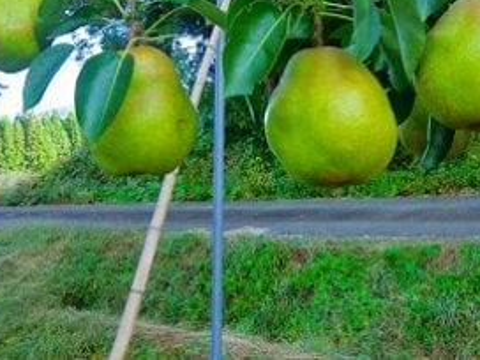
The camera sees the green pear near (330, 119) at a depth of 101.6 cm.
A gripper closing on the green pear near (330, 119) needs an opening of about 9.4 cm.
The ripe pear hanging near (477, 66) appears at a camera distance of 100.5 cm.
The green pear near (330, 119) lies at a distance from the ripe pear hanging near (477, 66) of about 11.5 cm.
